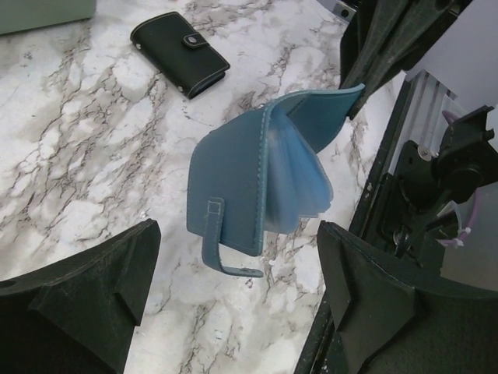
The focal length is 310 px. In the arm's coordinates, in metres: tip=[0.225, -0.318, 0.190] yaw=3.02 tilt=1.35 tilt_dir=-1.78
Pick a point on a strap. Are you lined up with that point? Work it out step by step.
Strap: pixel (212, 259)
Going straight down, the gripper lands at: (236, 231)
Gap right in the picture ≈ -0.005 m
Gap up in the picture ≈ -0.009 m
Picture right, in the arm's axes = (cos(yaw), sin(yaw)) = (cos(3.02), sin(3.02)) = (-0.993, 0.121)
Picture up, in the arm's axes = (-sin(yaw), cos(yaw)) = (-0.121, -0.993)
Move = gap right · picture right + gap up · picture up = -0.005 · (-0.993, 0.121) + (-0.009) · (-0.121, -0.993) = (0.006, 0.008) m
Target = tip + move = (0.225, -0.318) + (0.006, 0.008) = (0.231, -0.310) m
Length of the move = √(0.006² + 0.008²) = 0.010 m
Lined up (within 0.02 m)? 0.010 < 0.02, so yes
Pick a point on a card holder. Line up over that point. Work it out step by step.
Card holder: pixel (258, 178)
Going straight down, the gripper lands at: (236, 231)
Gap right in the picture ≈ 0.006 m
Gap up in the picture ≈ 0.021 m
Picture right, in the arm's axes = (cos(yaw), sin(yaw)) = (cos(3.02), sin(3.02)) = (-0.993, 0.121)
Picture up, in the arm's axes = (-sin(yaw), cos(yaw)) = (-0.121, -0.993)
Move = gap right · picture right + gap up · picture up = 0.006 · (-0.993, 0.121) + 0.021 · (-0.121, -0.993) = (-0.008, -0.020) m
Target = tip + move = (0.225, -0.318) + (-0.008, -0.020) = (0.217, -0.338) m
Length of the move = √((-0.008)² + (-0.020)²) = 0.022 m
Lined up already (within 0.02 m)? 0.022 ≥ 0.02, so no
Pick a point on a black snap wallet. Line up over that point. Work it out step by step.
Black snap wallet: pixel (166, 39)
Going straight down, the gripper lands at: (236, 231)
Gap right in the picture ≈ -0.051 m
Gap up in the picture ≈ 0.282 m
Picture right, in the arm's axes = (cos(yaw), sin(yaw)) = (cos(3.02), sin(3.02)) = (-0.993, 0.121)
Picture up, in the arm's axes = (-sin(yaw), cos(yaw)) = (-0.121, -0.993)
Move = gap right · picture right + gap up · picture up = -0.051 · (-0.993, 0.121) + 0.282 · (-0.121, -0.993) = (0.017, -0.286) m
Target = tip + move = (0.225, -0.318) + (0.017, -0.286) = (0.242, -0.604) m
Length of the move = √(0.017² + (-0.286)²) = 0.287 m
Lined up already (within 0.02 m)? 0.287 ≥ 0.02, so no
